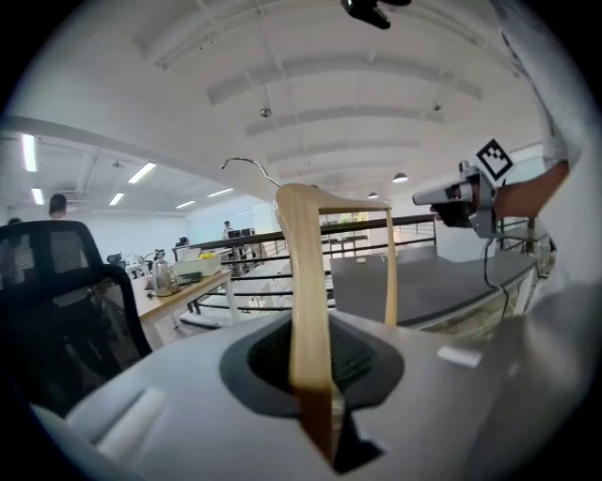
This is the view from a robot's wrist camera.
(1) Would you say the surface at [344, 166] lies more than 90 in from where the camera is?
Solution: Yes.
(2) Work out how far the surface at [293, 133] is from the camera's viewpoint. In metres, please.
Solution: 3.461 m.
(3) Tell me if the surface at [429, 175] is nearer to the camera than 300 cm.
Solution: No.
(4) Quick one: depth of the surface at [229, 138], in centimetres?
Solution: 249.5 cm.
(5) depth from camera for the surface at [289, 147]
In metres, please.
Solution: 4.105 m.
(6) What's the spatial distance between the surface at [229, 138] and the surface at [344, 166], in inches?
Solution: 179.6 in.
